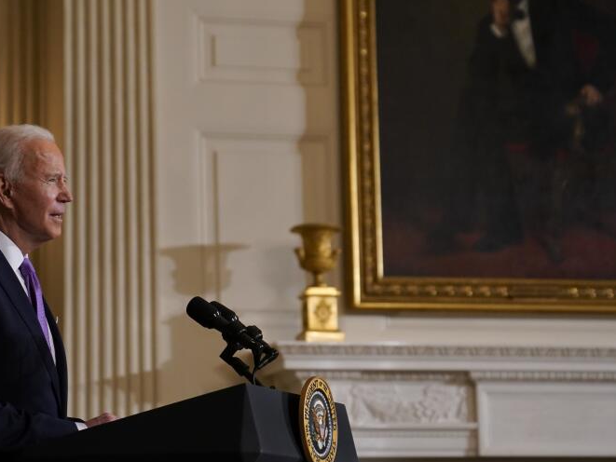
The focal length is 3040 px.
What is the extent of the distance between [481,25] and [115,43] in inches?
69.9

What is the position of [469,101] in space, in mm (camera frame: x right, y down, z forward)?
(689, -556, 13004)

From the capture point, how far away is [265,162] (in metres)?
12.5

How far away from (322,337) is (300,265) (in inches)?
18.8

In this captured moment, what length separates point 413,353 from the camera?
1169 centimetres

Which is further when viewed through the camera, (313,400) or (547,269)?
(547,269)

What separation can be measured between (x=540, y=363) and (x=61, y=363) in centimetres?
565

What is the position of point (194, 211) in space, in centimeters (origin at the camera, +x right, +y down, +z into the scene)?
(-46, -8, 1232)

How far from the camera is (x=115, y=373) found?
11766 millimetres

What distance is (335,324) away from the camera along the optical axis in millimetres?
11774

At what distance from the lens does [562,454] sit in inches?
469

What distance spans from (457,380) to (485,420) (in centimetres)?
19

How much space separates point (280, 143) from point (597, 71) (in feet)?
5.25

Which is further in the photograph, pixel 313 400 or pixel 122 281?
pixel 122 281

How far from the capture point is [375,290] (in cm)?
1243

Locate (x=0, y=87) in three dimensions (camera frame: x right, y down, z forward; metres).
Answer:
(-1.26, -0.59, 12.49)

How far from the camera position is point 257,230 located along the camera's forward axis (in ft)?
40.6

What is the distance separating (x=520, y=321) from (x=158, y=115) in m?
1.76

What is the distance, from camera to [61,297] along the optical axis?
11.9 m

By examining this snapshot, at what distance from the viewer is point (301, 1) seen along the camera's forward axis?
12.9 meters

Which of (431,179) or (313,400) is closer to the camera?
(313,400)
